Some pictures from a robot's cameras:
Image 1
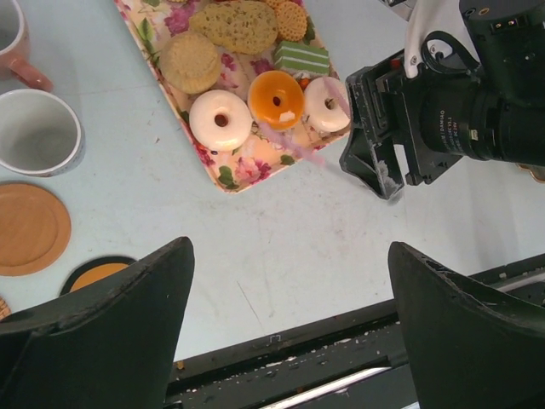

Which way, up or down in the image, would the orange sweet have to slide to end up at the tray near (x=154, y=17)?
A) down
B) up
B)

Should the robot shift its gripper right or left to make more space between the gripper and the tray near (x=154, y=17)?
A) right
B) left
A)

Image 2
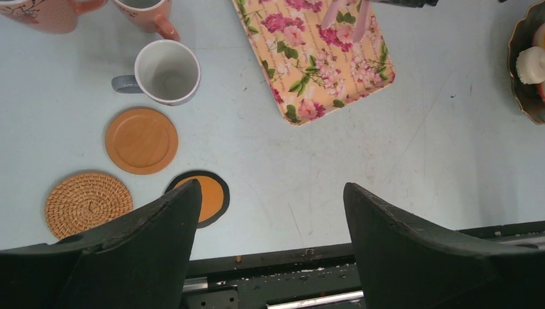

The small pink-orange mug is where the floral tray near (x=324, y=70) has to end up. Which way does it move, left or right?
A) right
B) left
B)

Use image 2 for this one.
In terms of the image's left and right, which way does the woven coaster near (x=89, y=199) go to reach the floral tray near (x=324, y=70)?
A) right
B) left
A)

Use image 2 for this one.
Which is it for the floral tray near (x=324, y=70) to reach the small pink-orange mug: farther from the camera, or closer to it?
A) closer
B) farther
A)

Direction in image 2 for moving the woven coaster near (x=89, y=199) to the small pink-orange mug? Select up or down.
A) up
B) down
A)

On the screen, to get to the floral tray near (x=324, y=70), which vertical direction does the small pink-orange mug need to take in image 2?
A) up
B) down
B)

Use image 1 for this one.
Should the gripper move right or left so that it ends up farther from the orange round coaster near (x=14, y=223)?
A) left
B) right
B)

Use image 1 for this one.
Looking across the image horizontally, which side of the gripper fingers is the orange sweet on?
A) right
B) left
B)

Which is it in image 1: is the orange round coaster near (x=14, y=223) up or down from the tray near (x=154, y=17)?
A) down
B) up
A)

